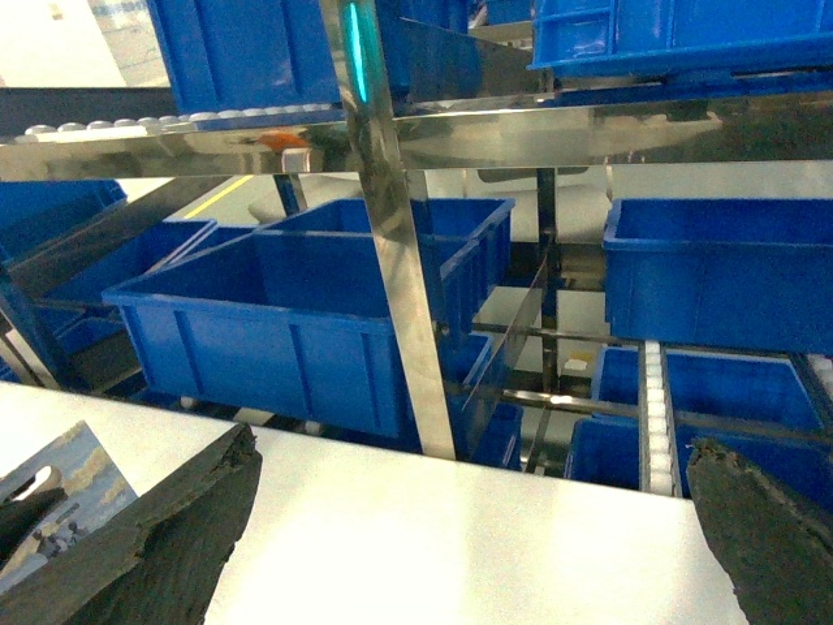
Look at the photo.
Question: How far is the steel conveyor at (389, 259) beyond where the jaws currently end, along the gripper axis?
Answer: 30.6 cm

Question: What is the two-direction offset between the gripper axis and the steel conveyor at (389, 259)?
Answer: left 4.2 cm, down 9.4 cm

